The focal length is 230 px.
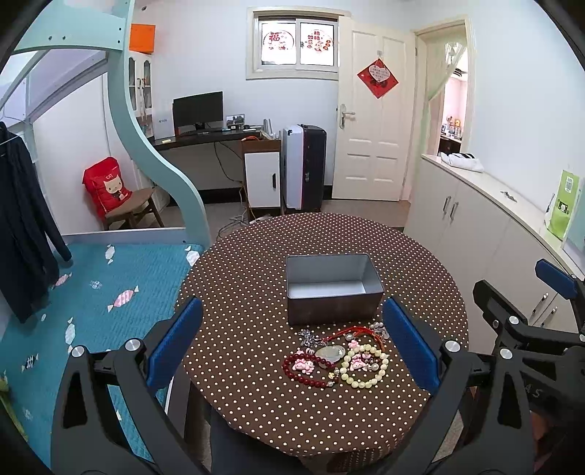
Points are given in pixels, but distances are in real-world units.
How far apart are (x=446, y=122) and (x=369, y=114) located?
13.937 feet

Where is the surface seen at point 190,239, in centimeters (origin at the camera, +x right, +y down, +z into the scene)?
(-45.7, 1.9, 93.3)

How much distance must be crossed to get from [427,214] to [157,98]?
8.453 feet

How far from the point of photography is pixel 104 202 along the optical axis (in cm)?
124.7

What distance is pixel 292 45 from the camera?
5.462 ft

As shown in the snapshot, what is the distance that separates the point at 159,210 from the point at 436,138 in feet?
10.775

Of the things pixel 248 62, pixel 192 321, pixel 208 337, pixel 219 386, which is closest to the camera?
pixel 192 321

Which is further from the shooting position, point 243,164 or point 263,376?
point 243,164

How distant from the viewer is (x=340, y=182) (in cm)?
229.6

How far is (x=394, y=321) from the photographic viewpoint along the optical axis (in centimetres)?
9.6

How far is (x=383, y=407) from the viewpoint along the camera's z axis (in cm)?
20.9

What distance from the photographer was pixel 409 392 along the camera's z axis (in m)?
0.220

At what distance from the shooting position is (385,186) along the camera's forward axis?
7.613ft

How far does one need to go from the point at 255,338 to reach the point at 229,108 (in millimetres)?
2152

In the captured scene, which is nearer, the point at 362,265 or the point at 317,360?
the point at 317,360

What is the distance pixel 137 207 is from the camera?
4.452 feet

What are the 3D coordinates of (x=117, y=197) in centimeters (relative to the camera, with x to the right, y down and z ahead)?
(-138.1, -30.2, 135.9)
